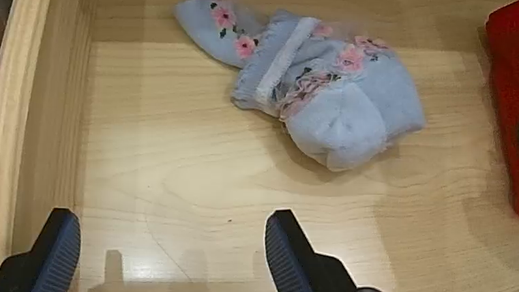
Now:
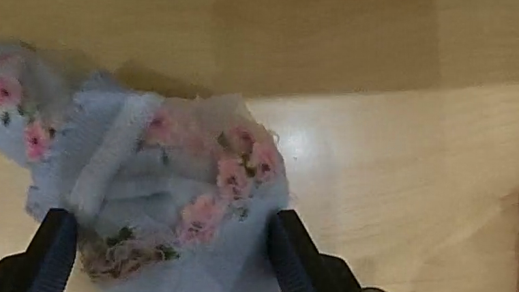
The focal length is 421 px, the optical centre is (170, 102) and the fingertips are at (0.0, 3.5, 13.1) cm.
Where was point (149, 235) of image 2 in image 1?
[322, 69]
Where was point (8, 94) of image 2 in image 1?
[227, 17]
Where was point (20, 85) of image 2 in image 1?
[234, 14]
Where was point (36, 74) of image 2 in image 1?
[240, 13]
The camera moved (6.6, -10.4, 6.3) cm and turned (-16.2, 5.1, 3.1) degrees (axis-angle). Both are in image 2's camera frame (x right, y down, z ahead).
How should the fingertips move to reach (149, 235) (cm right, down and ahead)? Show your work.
In image 1: (322, 69)
Lens distortion: small
With the camera's turn undone = (322, 69) rotated by (16.2, -5.1, -3.1) degrees = (284, -62)
Parallax in y = -62 - 235 = -297 px
Pixels from centre = -62 - 102 = -164 px
Depth = (focal length * move down - pixels from centre * move ahead) / parallax = (421 * (-10.4) - (-164) * 6.3) / (-297) = (-4378.4 - (-1033.2)) / (-297) = -3345.2 / (-297) = 11.3 cm
Right of the camera = (x - centre x) * depth / focal length = (149 - 170) * 11.3 / 421 = -0.6 cm
Down from the camera = (y - centre y) * depth / focal length = (235 - 102) * 11.3 / 421 = 3.6 cm
From the fingertips = (right, down, depth) - fingertips = (-0.6, 3.6, 11.3) - (0.0, 3.5, 13.1) = (-0.6, 0.1, -1.8) cm
Between the fingers? yes
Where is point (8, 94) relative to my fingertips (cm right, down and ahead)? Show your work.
In image 1: (227, 17)
Lens distortion: small
With the camera's turn undone = (227, 17) rotated by (16.2, -5.1, -3.1) degrees = (184, -119)
Parallax in y = -119 - 94 = -213 px
Pixels from centre = -119 - 102 = -221 px
Depth = (focal length * move down - pixels from centre * move ahead) / parallax = (421 * (-10.4) - (-221) * 6.3) / (-213) = (-4378.4 - (-1392.3)) / (-213) = -2986.1 / (-213) = 14.0 cm
Right of the camera ≈ -5.7 cm
Down from the camera ≈ -0.3 cm
From the fingertips = (right, down, depth) - fingertips = (-5.7, -0.3, 14.0) - (0.0, 3.5, 13.1) = (-5.7, -3.8, 0.9) cm
Between the fingers? no
